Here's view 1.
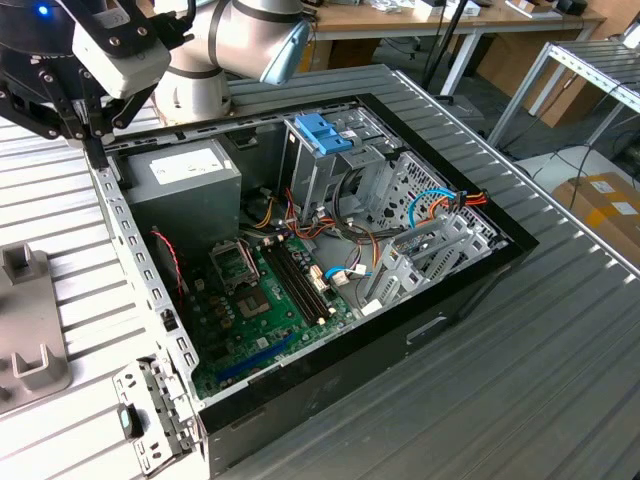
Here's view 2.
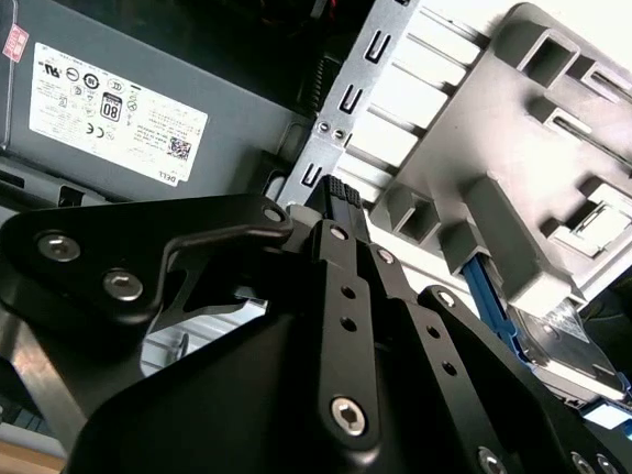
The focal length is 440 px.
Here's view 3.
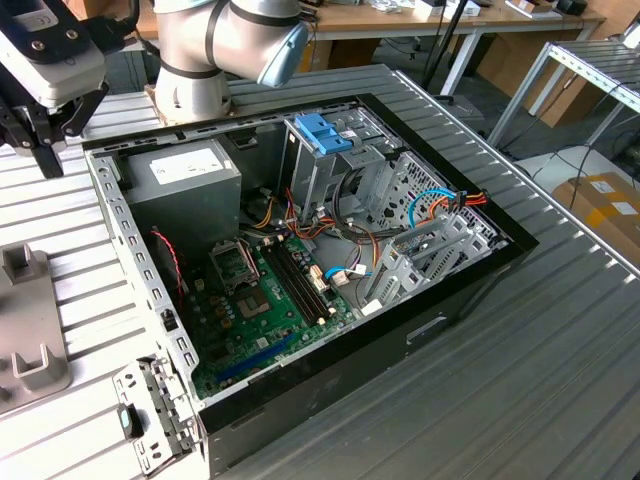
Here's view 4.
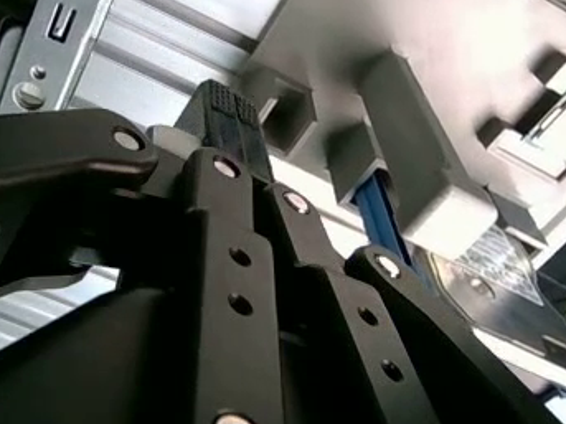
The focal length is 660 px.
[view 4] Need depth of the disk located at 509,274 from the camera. The depth is 359 mm.
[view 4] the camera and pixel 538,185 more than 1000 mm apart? No.
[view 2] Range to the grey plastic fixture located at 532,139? 351 mm or so.
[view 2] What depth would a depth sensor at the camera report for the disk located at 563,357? Its depth is about 294 mm.
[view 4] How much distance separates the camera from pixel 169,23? It's roughly 352 mm from the lens.
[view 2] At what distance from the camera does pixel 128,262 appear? Looks like 76 mm.
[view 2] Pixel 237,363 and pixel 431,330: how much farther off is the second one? That's about 24 mm.
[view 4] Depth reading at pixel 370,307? About 103 mm from the camera.
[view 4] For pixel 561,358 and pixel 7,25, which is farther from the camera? Pixel 561,358 lies farther out.
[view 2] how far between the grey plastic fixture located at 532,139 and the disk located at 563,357 About 171 mm.
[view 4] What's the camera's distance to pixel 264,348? Its depth is about 81 mm.
